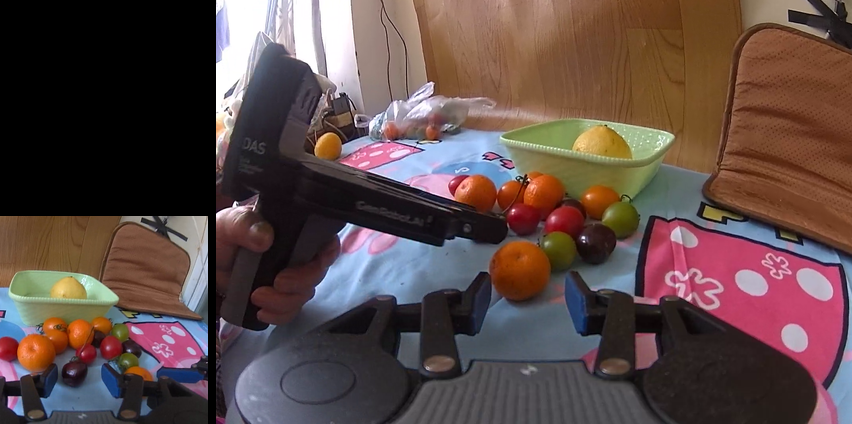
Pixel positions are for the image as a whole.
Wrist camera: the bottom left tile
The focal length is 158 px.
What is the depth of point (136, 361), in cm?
17.8
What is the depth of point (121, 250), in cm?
39.9
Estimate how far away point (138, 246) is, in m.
0.399
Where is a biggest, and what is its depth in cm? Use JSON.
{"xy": [35, 352], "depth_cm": 15.1}
